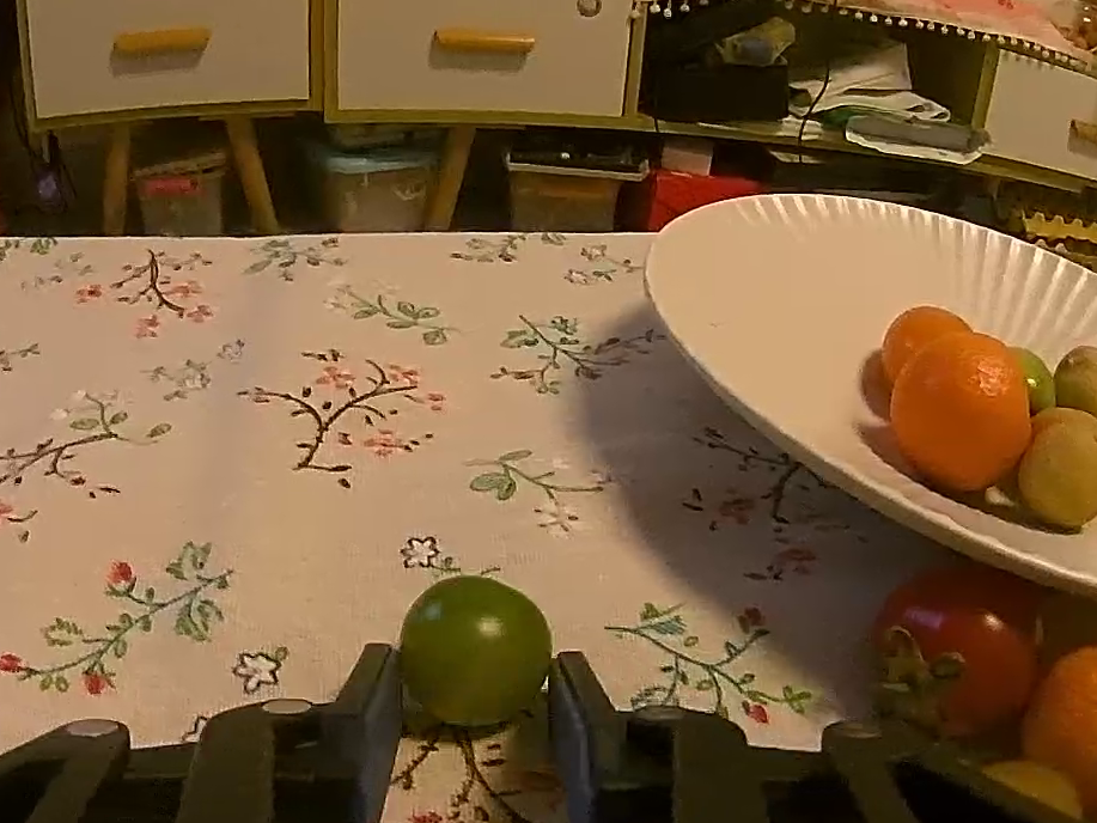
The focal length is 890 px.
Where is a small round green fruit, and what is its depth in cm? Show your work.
Location: (476, 650)
Edges: (467, 733), (482, 577)
Apparent size = sqrt((482 - 467)**2 + (733 - 577)**2) = 157 px
Real size ~ 2.7 cm
Distance from the camera = focal length * real size / apparent size = 890 * 2.7 / 157 = 15.3 cm
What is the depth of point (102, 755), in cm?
8.6
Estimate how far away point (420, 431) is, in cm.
23.3
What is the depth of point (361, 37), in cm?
97.1
